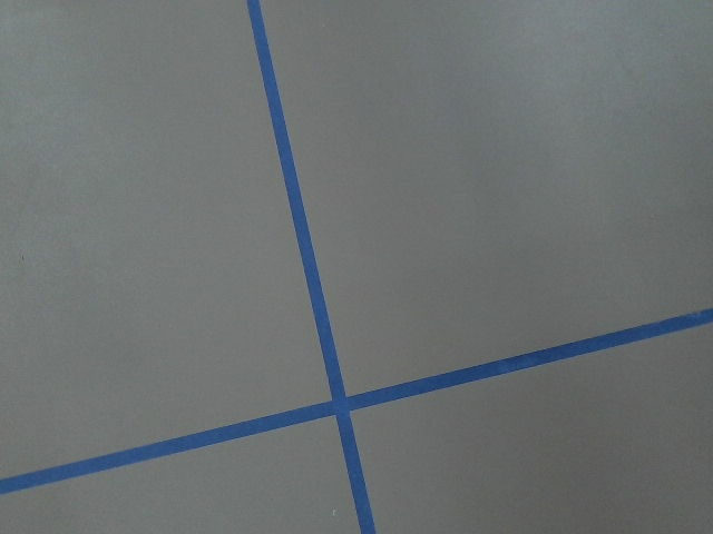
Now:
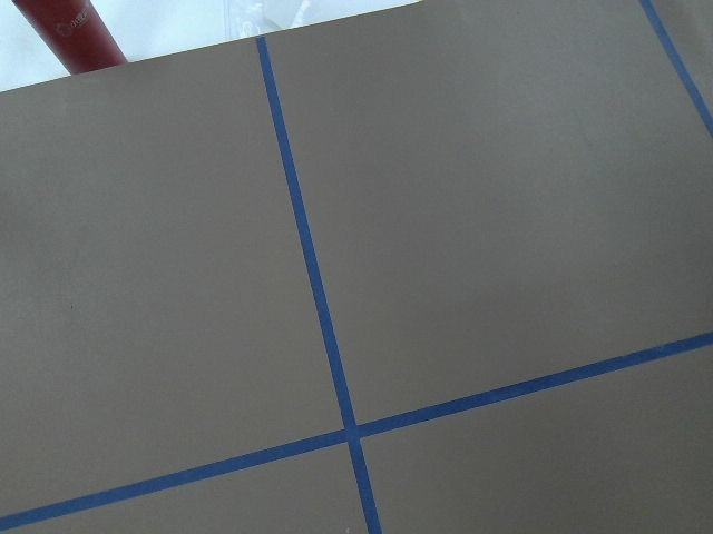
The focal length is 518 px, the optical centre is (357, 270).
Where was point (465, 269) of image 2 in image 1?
[475, 221]
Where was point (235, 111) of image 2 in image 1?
[209, 27]
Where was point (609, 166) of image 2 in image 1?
[651, 100]
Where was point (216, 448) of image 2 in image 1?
[189, 420]
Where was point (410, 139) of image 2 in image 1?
[416, 63]
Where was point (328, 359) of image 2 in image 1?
[315, 322]
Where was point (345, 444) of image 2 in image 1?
[333, 417]
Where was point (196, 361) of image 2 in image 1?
[165, 321]
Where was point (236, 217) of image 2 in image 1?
[210, 155]
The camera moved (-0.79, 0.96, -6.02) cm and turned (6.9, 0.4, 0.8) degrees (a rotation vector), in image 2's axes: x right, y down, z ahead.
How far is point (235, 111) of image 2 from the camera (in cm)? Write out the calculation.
In image 1: (209, 27)
Lens distortion: small
With the camera's turn undone = (209, 27) rotated by (-6.9, -0.4, -0.8) degrees = (209, 101)
Disparity in x = 209 − 235 = -26 px
Pixels from centre = 209 − 357 = -148 px
Depth = (focal length × move right − pixels from centre × move ahead) ÷ disparity = (518 × (-0.79) − (-148) × (-6.02)) ÷ (-26) = (-409.22 − 890.96) ÷ (-26) = -1300.18 ÷ (-26) = 50.0 cm
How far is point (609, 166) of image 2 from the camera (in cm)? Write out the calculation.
In image 1: (651, 100)
Lens distortion: small
With the camera's turn undone = (651, 100) rotated by (-6.9, -0.4, -0.8) degrees = (635, 163)
Disparity in x = 635 − 609 = 26 px
Pixels from centre = 635 − 357 = 278 px
Depth = (focal length × move right − pixels from centre × move ahead) ÷ disparity = (518 × (-0.79) − 278 × (-6.02)) ÷ 26 = (-409.22 − (-1673.56)) ÷ 26 = 1264.34 ÷ 26 = 48.6 cm
